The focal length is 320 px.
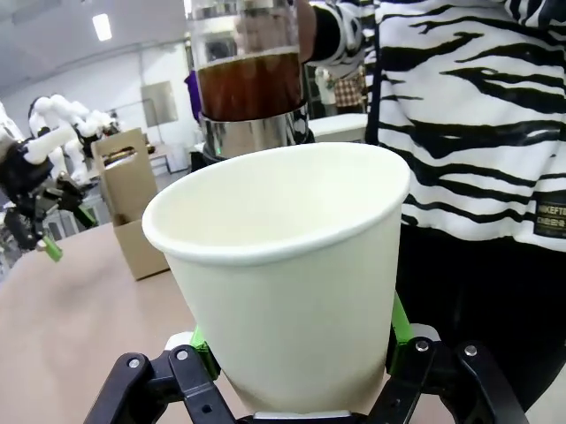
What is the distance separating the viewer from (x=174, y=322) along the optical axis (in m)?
0.363

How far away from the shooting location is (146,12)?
3.491 metres

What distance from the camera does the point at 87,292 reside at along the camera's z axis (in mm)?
457

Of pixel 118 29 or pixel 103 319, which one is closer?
pixel 103 319

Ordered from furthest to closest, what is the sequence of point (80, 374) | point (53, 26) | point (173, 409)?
point (53, 26), point (80, 374), point (173, 409)

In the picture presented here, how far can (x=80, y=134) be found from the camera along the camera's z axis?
198.6 cm

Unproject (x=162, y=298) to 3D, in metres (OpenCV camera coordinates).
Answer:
(-0.167, 0.110, 0.419)

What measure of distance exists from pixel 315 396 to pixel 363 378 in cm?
1.7

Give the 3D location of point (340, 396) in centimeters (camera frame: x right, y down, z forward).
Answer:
(1.9, 5.8, 9.5)

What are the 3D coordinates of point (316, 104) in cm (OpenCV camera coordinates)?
(67.8, -235.1, 633.4)

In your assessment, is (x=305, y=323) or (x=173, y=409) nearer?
(x=305, y=323)

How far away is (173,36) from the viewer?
17.113 feet

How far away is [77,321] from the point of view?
0.382m

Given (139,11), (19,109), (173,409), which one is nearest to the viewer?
(173,409)

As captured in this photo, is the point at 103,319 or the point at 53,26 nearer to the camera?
the point at 103,319

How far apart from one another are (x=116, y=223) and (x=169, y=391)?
0.467 m

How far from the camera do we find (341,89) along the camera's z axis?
4.503 m

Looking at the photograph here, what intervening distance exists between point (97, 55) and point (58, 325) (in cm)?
650.5

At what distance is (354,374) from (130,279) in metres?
0.476

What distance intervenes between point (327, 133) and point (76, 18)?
11.265 ft

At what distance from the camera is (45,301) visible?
1.451 ft

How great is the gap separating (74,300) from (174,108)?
20.578 feet

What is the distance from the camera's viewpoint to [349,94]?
4421mm
